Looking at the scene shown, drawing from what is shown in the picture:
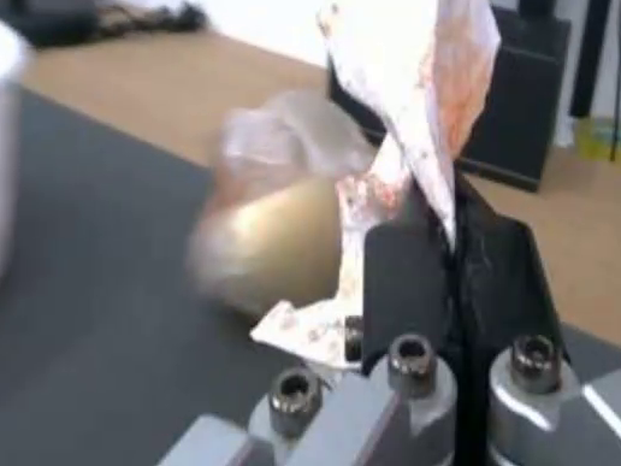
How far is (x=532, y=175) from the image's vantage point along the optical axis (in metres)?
0.455

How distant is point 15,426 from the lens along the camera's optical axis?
25.0 centimetres

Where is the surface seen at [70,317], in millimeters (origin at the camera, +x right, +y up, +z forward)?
(-114, -30, 301)

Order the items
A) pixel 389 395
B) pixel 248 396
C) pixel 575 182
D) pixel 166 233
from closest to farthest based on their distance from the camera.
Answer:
pixel 389 395 → pixel 248 396 → pixel 166 233 → pixel 575 182

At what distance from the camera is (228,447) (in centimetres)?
7.8

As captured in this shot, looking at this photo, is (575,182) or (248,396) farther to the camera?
(575,182)

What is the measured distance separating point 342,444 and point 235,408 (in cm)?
19.4

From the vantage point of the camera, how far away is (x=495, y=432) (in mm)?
92

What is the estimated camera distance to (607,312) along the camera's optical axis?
339mm

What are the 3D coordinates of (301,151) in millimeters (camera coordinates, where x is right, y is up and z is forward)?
(-3, 30, 294)

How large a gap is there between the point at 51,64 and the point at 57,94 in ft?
0.277

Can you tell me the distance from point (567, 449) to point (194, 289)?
0.855ft

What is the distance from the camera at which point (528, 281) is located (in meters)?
0.108

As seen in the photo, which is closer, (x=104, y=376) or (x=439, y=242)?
(x=439, y=242)

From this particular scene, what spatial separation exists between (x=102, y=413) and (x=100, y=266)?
0.091 m

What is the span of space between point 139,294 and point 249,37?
1.734 ft

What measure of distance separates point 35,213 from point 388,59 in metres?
0.302

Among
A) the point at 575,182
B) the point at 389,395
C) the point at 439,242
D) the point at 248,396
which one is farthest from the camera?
the point at 575,182

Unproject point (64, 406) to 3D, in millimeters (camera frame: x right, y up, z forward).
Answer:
(-100, -54, 259)

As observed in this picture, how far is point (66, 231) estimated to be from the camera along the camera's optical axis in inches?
14.05

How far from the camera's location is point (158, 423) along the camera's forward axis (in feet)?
0.833

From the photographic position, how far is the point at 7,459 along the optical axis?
239 millimetres

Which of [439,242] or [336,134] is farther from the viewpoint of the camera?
[336,134]
